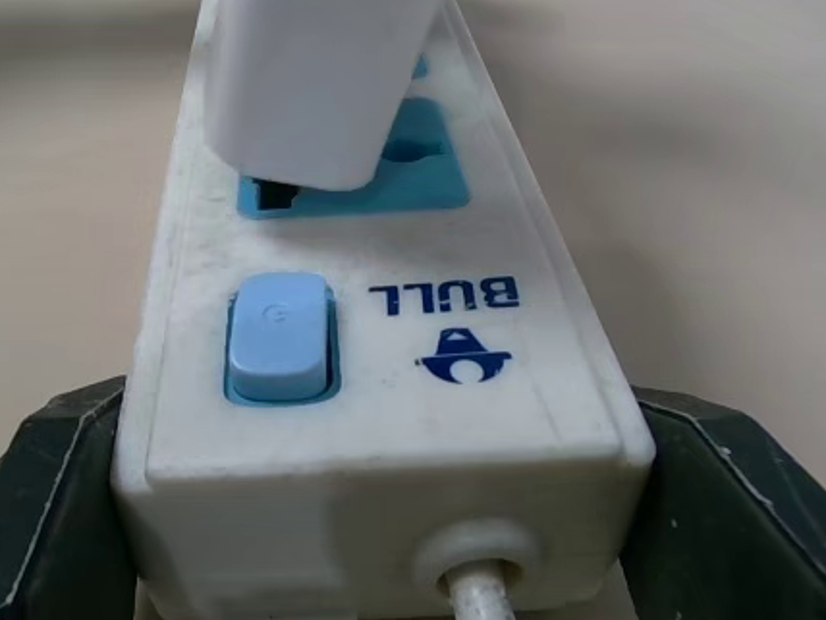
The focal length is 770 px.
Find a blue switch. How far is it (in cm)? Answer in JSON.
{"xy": [276, 331], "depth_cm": 8.2}
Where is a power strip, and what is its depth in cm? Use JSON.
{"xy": [466, 427], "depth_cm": 7.5}
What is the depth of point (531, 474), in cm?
7.4
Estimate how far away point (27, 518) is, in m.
0.063
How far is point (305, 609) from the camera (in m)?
0.088
